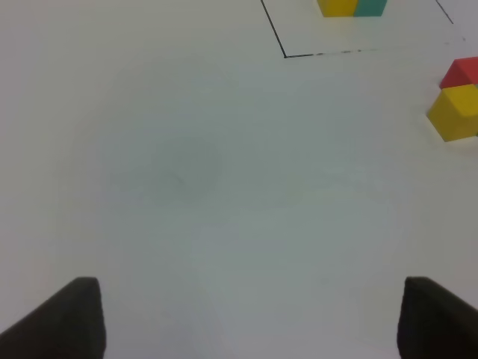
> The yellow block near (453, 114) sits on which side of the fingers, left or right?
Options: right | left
right
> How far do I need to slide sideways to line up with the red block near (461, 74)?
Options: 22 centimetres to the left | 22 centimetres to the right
22 centimetres to the right
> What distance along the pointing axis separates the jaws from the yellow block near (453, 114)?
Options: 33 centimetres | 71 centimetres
33 centimetres
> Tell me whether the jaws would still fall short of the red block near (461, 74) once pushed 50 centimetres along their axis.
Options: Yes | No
No
